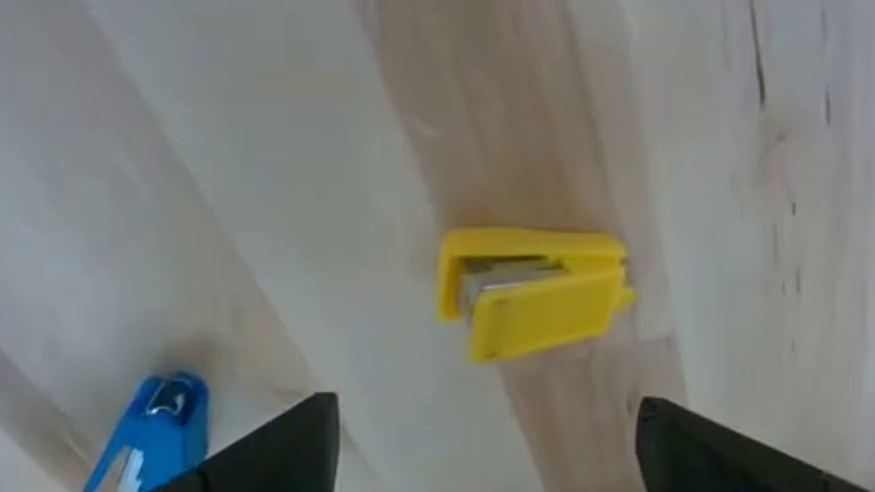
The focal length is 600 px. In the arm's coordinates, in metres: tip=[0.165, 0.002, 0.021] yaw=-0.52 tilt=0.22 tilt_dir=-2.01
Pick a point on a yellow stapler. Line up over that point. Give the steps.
Yellow stapler: at (533, 295)
Where the gripper would land: (488, 376)
Error right in the picture ≈ 0.008 m
Error up in the picture ≈ 0.016 m
Picture right, in the arm's axes = (cos(yaw), sin(yaw)) = (cos(-0.52), sin(-0.52)) = (0.868, -0.497)
Picture up, in the arm's axes = (-sin(yaw), cos(yaw)) = (0.497, 0.868)
Move = error right × picture right + error up × picture up = 0.008 × (0.868, -0.497) + 0.016 × (0.497, 0.868) = (0.015, 0.010) m
Goal = tip + move = (0.165, 0.002) + (0.015, 0.010) = (0.180, 0.012) m
Length of the move = √(0.015² + 0.010²) = 0.018 m
Lined up before the move (within 0.02 m)? 0.018 < 0.02, so yes
